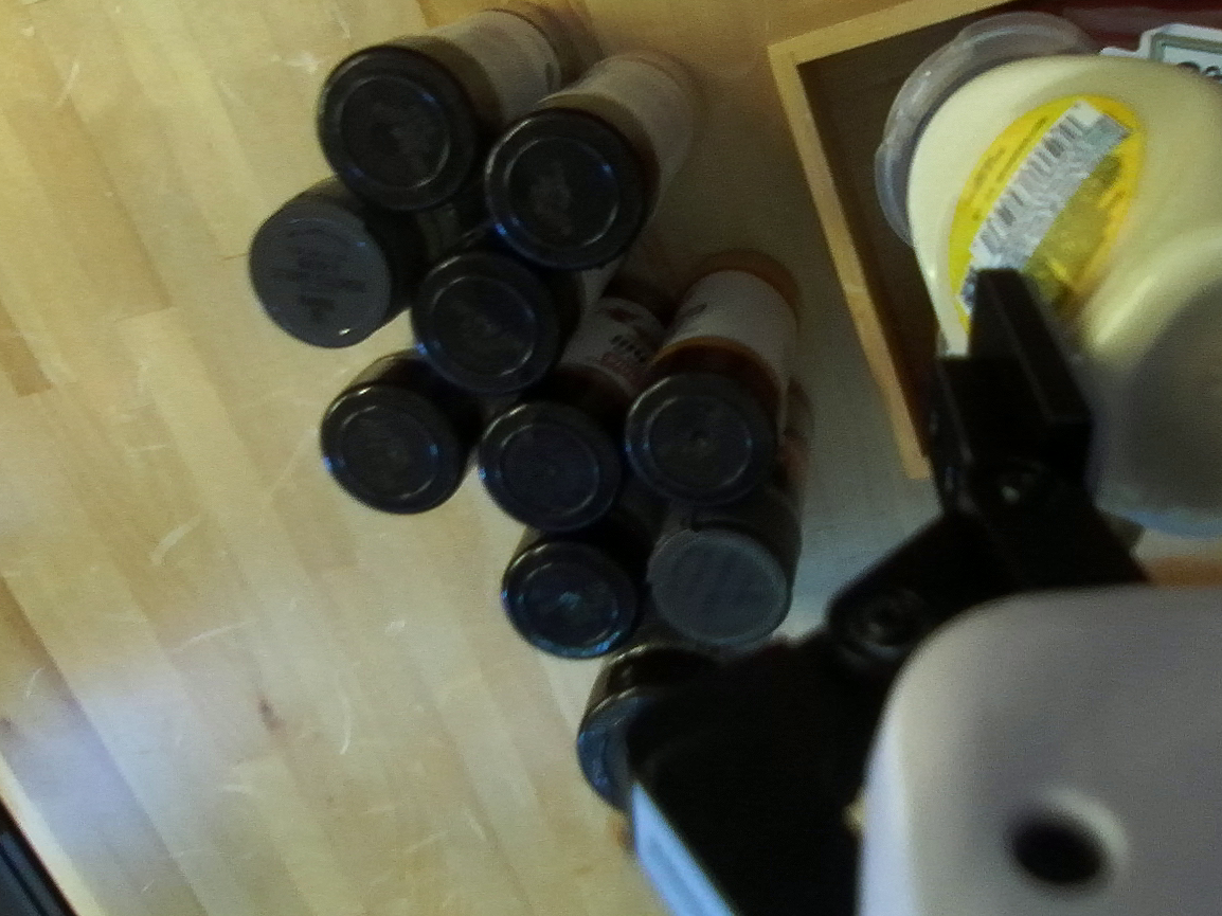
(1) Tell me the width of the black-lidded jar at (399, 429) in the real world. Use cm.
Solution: 4.3 centimetres.
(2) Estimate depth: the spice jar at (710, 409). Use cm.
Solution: 31.3 centimetres.
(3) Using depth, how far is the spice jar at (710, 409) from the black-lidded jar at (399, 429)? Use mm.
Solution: 92 millimetres.
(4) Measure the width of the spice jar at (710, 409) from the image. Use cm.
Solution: 3.9 centimetres.
